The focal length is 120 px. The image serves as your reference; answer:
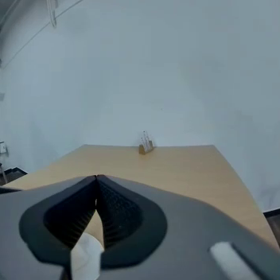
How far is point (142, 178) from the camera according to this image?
0.506 metres

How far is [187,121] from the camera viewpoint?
2.404 ft

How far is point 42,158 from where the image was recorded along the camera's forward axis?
3.743 ft

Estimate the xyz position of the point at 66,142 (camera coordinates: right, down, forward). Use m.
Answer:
(-0.671, 0.037, 0.979)

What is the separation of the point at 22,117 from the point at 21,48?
3.138 feet

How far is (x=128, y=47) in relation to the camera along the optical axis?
64.8cm

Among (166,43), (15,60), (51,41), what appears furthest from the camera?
(15,60)

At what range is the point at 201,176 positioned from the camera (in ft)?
1.589

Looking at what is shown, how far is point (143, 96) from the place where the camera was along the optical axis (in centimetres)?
73.6

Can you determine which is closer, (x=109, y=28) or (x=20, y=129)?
(x=109, y=28)

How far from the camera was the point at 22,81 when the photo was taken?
0.885 m

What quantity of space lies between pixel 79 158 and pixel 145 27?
954mm

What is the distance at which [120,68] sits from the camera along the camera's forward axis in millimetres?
703

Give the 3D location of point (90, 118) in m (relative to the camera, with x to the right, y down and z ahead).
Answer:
(-0.368, -0.164, 0.854)

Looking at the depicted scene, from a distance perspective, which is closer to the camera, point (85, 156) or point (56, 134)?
point (85, 156)

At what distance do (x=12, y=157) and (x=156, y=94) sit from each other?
2.540 metres

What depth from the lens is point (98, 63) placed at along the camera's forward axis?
0.710m

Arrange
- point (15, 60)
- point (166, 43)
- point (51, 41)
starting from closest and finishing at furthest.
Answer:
point (166, 43) < point (51, 41) < point (15, 60)

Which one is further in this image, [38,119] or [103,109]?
[38,119]

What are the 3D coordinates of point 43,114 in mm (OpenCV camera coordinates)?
(-980, -236, 950)

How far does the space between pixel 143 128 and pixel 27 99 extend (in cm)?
137.6

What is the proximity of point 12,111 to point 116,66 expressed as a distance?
1739 mm

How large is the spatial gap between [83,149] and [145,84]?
636 millimetres
